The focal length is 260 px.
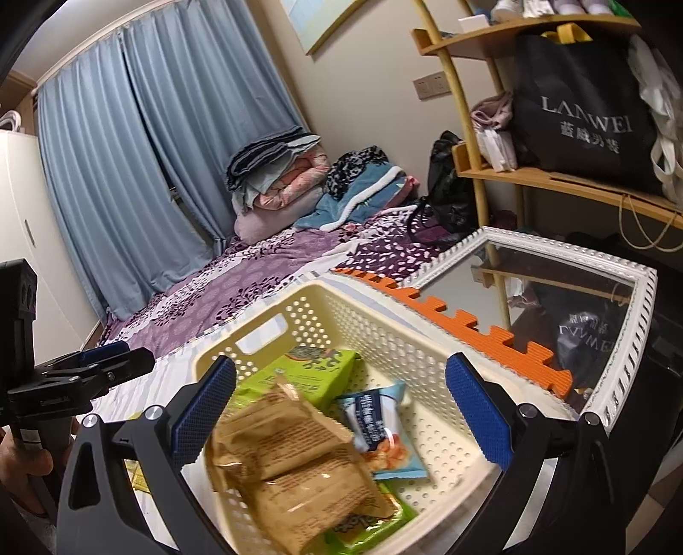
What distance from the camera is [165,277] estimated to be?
1414mm

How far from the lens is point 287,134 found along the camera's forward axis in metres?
1.21

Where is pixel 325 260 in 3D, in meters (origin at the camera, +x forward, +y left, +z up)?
(0.897, 0.051, 0.073)

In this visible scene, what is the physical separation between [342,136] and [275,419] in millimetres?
1557

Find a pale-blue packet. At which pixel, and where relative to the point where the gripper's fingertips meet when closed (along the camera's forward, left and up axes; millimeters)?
(380,431), offset (60, -31, -86)

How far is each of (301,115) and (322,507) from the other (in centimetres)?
193.1

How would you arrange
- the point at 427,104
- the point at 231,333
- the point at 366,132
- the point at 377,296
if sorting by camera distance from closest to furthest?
the point at 231,333, the point at 377,296, the point at 427,104, the point at 366,132

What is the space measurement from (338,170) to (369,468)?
48.47 inches

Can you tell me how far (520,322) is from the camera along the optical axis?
0.28 metres

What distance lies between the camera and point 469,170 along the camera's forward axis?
1.702 feet

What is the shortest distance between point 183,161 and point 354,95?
106.2cm

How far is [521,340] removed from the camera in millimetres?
260

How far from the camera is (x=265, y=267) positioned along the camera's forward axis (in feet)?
3.51

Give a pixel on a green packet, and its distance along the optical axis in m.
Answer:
[307, 376], 0.255 m

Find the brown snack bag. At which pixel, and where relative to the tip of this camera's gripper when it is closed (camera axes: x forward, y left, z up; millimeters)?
(295, 465), offset (19, 33, -91)

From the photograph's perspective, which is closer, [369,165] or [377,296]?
[377,296]

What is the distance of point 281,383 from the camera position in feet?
0.68

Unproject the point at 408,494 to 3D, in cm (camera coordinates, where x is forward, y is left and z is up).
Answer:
(16.1, -5.6, -17.8)

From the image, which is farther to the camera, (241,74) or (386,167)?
(241,74)

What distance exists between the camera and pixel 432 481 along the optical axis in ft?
0.54
